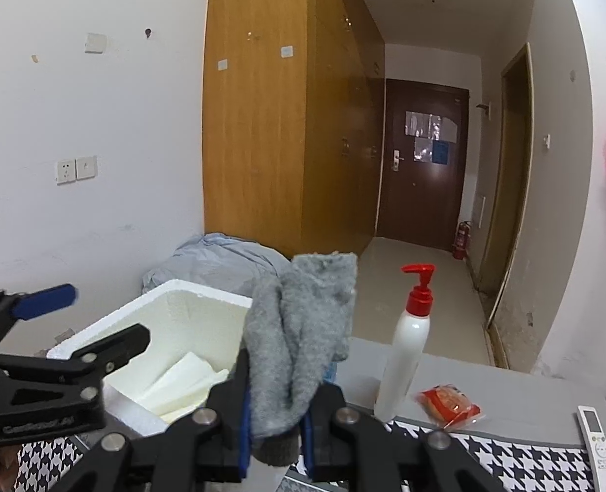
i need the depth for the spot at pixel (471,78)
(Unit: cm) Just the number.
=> 284.6
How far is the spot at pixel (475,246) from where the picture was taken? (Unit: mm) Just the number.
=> 2845
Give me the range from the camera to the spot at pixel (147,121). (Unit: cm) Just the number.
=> 115.1
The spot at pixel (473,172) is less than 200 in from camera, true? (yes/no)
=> Yes.
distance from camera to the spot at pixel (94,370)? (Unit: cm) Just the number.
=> 10.7
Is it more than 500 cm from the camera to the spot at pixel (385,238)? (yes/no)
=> No.
